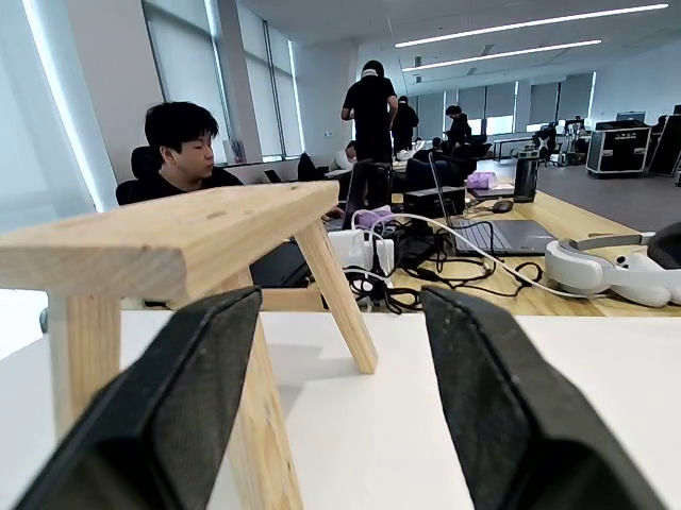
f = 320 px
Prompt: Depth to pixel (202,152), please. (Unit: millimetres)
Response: 1059 mm

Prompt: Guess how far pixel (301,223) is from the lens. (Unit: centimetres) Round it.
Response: 22 cm

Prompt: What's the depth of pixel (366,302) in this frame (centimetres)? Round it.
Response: 56 cm

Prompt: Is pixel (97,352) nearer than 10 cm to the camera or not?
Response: no

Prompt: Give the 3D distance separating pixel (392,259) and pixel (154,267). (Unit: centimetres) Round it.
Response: 54 cm

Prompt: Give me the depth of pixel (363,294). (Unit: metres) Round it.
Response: 0.56 m

